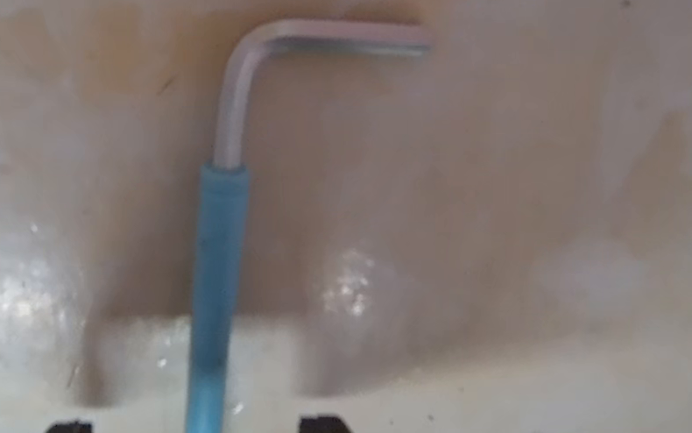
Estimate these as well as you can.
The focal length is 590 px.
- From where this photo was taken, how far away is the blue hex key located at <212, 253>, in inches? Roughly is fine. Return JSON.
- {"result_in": 4}
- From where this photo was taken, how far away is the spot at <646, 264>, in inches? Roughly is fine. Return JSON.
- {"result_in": 5}
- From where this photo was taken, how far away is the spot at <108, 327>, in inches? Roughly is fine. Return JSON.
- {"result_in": 4}
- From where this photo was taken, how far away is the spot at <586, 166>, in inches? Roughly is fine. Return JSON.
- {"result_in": 4}
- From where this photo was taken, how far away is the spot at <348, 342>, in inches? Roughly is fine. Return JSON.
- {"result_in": 4}
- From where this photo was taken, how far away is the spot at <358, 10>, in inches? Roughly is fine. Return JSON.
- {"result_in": 3}
